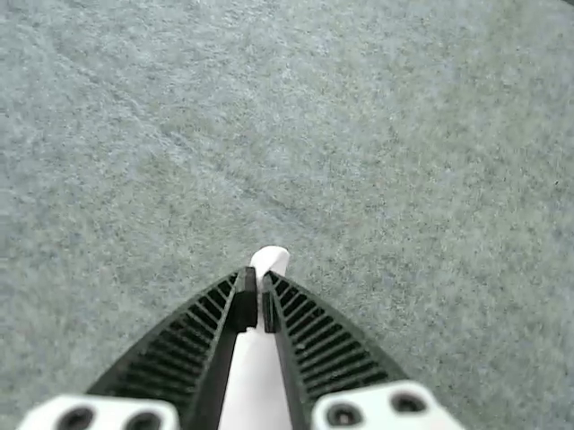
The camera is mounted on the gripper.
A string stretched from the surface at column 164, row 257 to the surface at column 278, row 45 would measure 16.0 cm.
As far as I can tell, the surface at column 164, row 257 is 20.4 cm from the camera.
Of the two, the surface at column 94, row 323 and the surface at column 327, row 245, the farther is the surface at column 327, row 245.
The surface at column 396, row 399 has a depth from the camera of 7.5 cm.
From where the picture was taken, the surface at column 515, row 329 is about 20.8 cm away.
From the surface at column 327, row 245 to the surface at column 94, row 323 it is 11.9 cm.
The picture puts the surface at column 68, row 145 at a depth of 22.4 cm.
